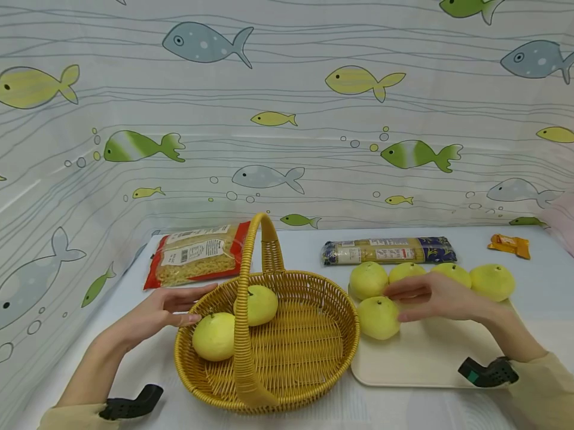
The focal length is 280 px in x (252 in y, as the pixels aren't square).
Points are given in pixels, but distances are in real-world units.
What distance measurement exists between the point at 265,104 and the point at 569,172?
64.0 centimetres

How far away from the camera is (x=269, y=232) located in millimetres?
448

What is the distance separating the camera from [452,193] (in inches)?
24.26

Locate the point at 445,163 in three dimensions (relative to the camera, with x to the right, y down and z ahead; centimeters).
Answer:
(34.9, -12.8, 58.3)

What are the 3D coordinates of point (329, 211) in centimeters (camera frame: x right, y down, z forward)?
(10.7, -0.9, 68.9)

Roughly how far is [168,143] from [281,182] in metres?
0.249

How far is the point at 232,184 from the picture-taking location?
66.9cm

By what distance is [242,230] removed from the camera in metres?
0.678

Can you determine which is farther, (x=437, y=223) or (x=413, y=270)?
(x=437, y=223)

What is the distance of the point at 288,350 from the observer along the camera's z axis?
1.525 feet

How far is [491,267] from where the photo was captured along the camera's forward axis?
463 mm

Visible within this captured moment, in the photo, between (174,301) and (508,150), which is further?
(508,150)

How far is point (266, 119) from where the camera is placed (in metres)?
0.575

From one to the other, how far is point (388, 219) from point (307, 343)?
1.241 ft

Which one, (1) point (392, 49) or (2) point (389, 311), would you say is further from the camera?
(1) point (392, 49)

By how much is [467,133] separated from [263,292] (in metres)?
0.530

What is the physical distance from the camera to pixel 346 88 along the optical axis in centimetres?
52.6

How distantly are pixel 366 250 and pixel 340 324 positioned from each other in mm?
192

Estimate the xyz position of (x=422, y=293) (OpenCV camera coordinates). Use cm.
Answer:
(23.0, 15.0, 45.4)

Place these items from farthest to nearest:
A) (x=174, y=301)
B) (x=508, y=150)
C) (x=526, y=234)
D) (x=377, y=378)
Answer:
(x=526, y=234), (x=508, y=150), (x=174, y=301), (x=377, y=378)

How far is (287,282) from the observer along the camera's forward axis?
52.1cm

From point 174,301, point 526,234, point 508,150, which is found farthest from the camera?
point 526,234

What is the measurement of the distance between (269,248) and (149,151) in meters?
0.365
